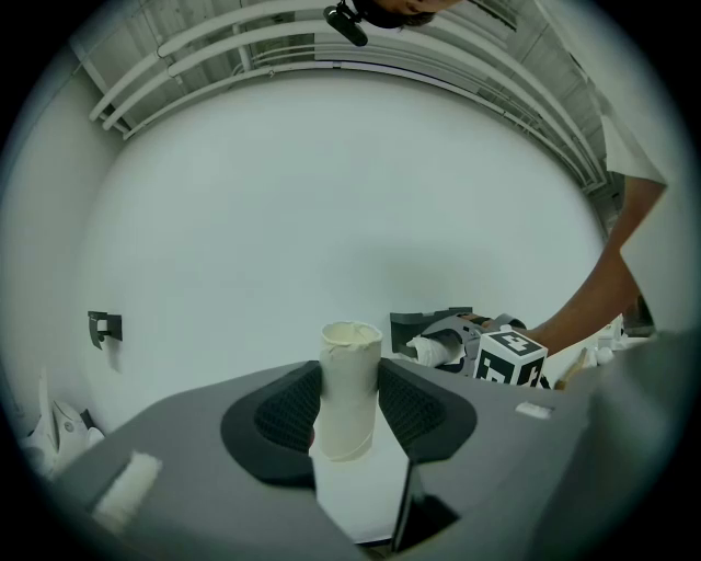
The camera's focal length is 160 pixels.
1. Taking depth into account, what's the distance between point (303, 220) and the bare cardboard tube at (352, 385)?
38.7 cm
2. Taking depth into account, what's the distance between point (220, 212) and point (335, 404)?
54.6 cm
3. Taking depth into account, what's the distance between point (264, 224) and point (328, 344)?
40.1 cm
